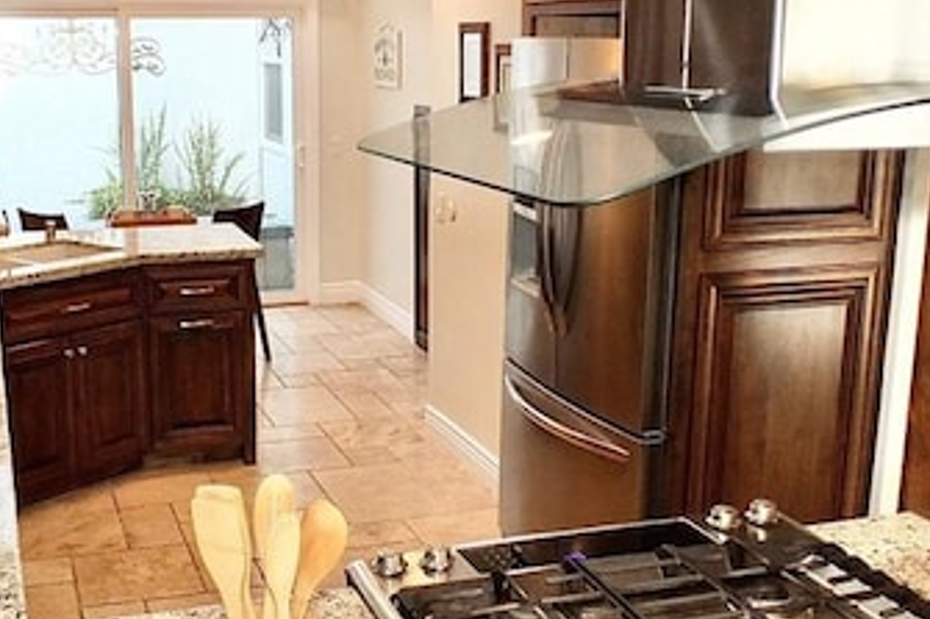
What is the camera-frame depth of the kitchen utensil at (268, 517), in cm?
126.9
